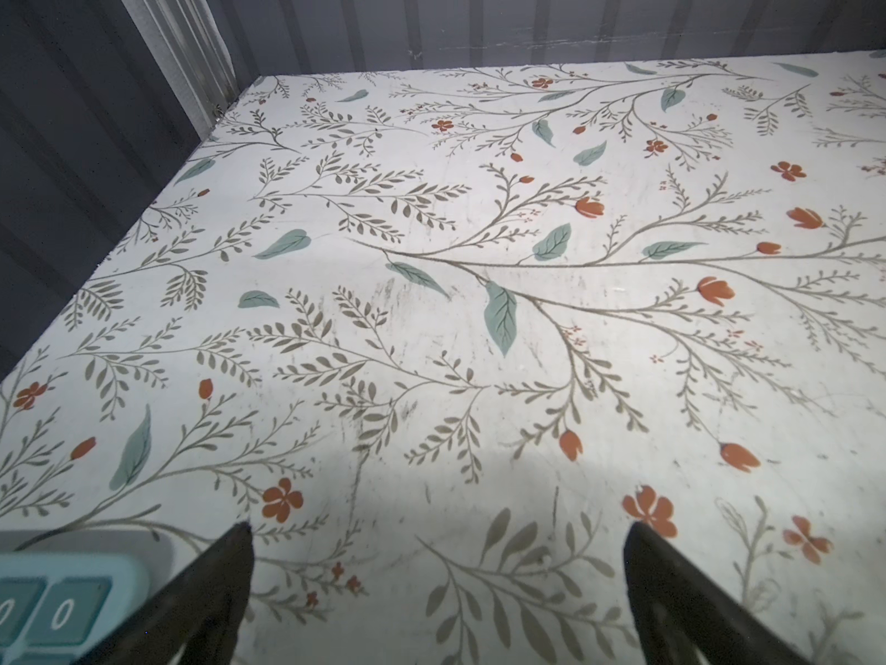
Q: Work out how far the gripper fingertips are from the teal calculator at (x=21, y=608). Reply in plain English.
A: I estimate 12.6 cm.
